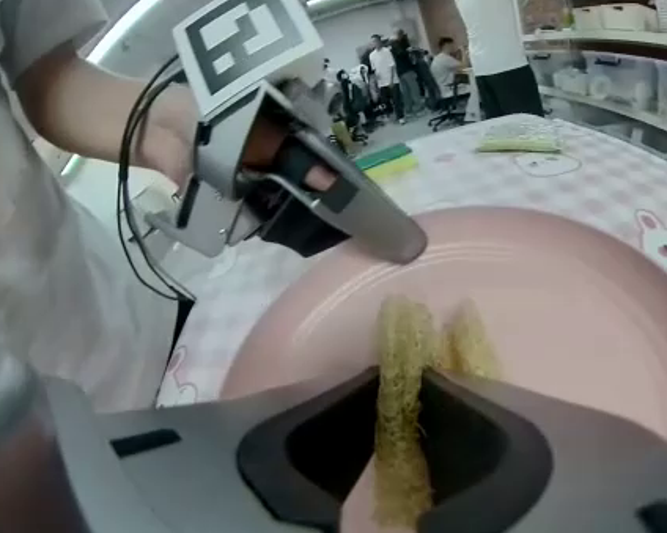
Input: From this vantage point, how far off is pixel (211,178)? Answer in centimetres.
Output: 11.3 cm
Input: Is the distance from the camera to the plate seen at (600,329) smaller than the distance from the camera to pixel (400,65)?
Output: yes
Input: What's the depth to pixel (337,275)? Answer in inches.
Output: 6.1 in
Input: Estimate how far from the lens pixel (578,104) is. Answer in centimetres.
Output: 78.0 cm
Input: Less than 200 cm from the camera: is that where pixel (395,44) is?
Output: no
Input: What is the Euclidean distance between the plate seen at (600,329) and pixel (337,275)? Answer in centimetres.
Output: 15.8 cm
